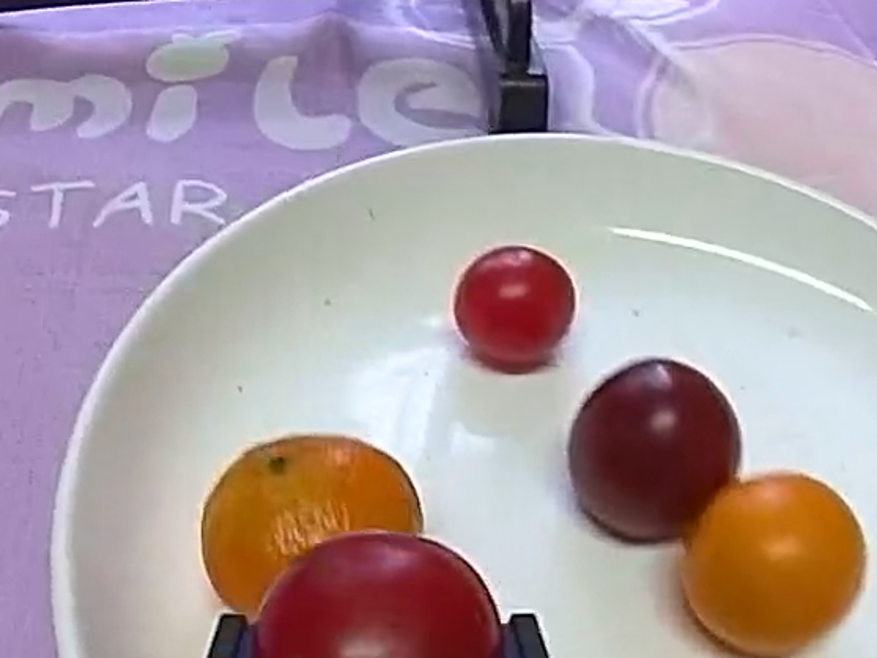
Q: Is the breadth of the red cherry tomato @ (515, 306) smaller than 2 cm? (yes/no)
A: no
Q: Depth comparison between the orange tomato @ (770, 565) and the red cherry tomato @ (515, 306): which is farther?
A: the red cherry tomato
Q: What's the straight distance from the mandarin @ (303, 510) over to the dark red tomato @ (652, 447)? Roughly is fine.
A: 7 cm
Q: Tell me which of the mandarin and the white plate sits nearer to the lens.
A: the mandarin
